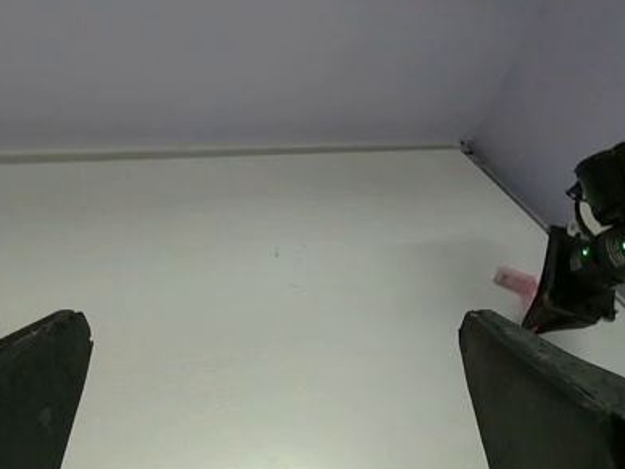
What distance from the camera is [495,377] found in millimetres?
128

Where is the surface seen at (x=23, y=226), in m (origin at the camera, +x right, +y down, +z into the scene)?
(-0.290, -0.008, 0.624)

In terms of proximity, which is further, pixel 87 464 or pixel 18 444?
pixel 87 464

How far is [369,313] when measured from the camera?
2.256 feet

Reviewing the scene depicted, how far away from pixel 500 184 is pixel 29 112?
0.716 m

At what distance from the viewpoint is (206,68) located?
2.584ft

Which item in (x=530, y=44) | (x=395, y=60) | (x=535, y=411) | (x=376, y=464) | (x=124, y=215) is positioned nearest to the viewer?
(x=535, y=411)

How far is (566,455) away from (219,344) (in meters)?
0.515

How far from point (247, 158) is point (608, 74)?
20.97 inches

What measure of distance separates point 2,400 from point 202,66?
72.3 cm

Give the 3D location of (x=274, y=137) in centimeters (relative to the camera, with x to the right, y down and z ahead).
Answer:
(-5.5, -13.9, 91.7)

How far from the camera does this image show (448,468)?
1.838 feet

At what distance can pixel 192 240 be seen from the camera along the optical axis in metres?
0.689

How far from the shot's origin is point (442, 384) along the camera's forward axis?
2.096 feet

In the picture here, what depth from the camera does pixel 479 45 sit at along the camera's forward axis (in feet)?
3.255

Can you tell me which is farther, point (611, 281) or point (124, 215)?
point (124, 215)

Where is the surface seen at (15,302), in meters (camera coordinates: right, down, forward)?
(-0.264, 0.060, 0.549)

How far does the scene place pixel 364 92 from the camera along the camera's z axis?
94.1 cm

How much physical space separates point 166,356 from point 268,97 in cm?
43.2

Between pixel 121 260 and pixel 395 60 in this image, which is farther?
pixel 395 60

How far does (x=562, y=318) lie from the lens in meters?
0.692

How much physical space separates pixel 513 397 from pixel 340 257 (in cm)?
63.1

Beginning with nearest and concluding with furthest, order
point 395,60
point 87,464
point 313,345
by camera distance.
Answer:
point 87,464, point 313,345, point 395,60
